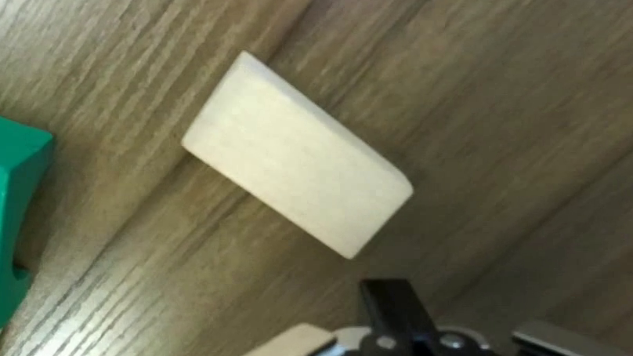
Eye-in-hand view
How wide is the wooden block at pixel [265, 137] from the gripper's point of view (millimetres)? 30 mm.
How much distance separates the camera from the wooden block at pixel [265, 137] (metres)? 0.154 m.
